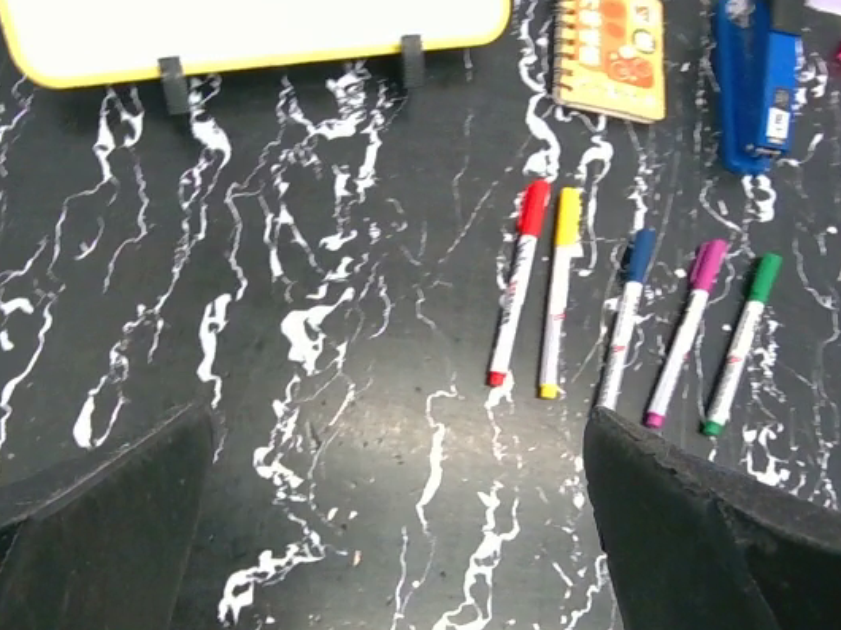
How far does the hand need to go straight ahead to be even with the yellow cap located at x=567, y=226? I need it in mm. 237 millimetres
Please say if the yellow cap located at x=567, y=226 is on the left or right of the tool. right
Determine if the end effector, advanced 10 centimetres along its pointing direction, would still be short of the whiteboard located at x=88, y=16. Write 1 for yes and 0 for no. 1
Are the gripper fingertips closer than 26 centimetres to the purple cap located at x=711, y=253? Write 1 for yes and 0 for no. 0
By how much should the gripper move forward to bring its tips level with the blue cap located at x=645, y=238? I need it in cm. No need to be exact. 24 centimetres
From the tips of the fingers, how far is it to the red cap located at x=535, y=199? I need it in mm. 295 millimetres
